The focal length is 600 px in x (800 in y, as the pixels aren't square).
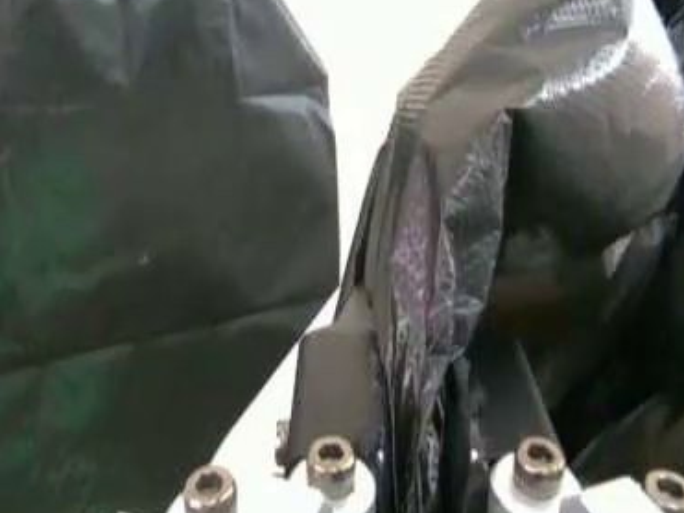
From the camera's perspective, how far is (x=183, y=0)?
1.235 ft

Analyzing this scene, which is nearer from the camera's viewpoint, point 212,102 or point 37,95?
point 37,95

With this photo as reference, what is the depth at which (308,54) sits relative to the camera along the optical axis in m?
0.440

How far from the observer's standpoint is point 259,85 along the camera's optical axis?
16.36 inches

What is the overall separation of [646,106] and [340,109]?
0.371 metres

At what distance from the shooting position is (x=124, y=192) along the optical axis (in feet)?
1.239

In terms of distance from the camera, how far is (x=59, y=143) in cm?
35.3

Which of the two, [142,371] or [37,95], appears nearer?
[37,95]

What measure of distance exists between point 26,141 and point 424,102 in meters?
0.298

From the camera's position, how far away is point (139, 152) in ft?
1.240

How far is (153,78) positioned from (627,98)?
31.9cm

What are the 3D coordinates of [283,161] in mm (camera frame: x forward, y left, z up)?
(434, 42, 50)

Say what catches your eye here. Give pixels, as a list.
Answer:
- film [423,410]

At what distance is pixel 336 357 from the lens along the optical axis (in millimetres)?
108

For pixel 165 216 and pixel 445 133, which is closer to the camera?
pixel 445 133

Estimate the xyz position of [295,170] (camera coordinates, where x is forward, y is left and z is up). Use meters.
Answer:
(0.441, 0.034, 0.046)

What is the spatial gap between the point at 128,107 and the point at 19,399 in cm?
15.0

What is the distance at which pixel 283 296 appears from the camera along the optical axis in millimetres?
452
